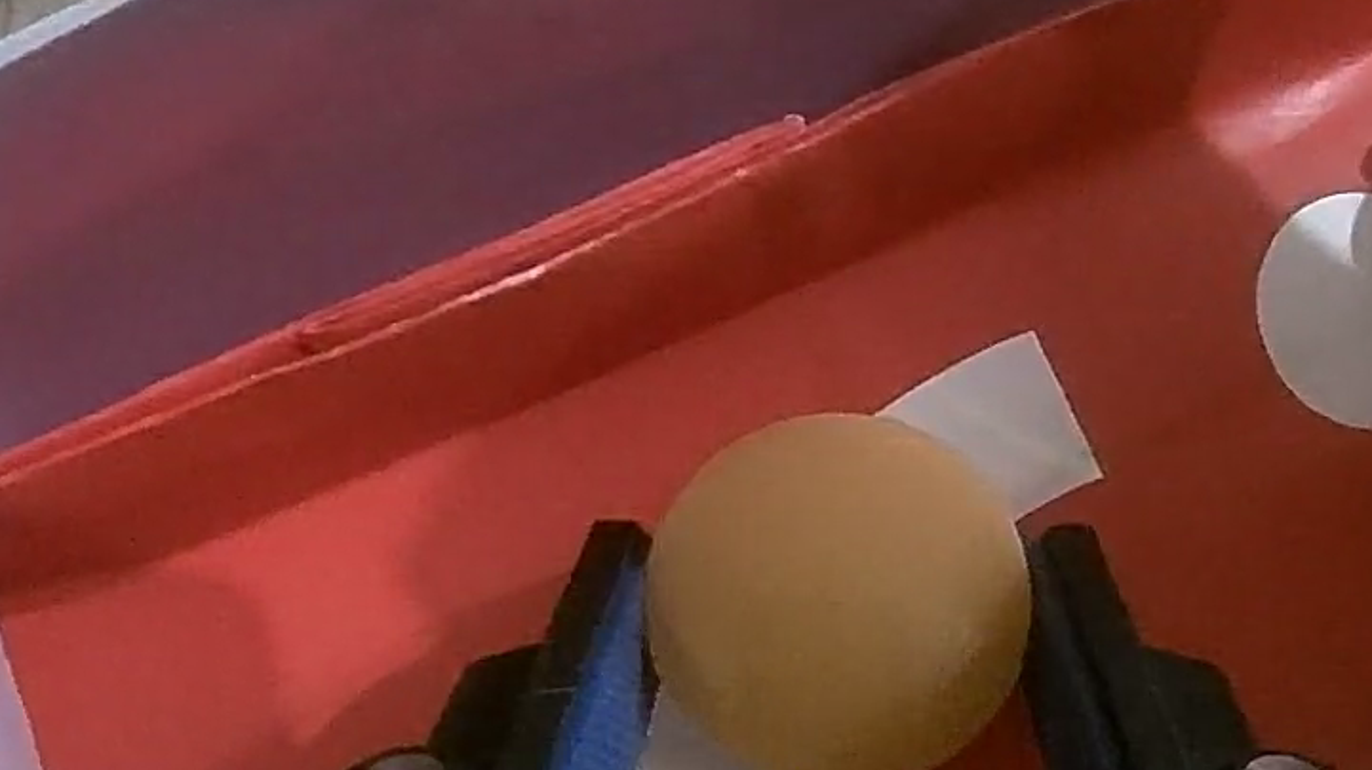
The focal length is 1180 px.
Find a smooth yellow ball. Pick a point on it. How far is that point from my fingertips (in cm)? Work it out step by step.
Where the fingertips would meet: at (832, 567), depth ≈ 13.1 cm
Smooth yellow ball: at (840, 605), depth ≈ 10.5 cm
Forward = object depth - fingertip depth = 10.5 - 13.1 = -2.6 cm
Right of the fingertips ≈ 0.1 cm
Down from the fingertips ≈ -0.3 cm
Straight-line distance = sqrt(forward^2 + right^2 + down^2) = sqrt((-2.6)^2 + 0.1^2 + (-0.3)^2) = 2.6 cm
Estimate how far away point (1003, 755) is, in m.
0.119
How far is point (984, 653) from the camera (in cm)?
10.4
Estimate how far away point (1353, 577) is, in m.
0.127
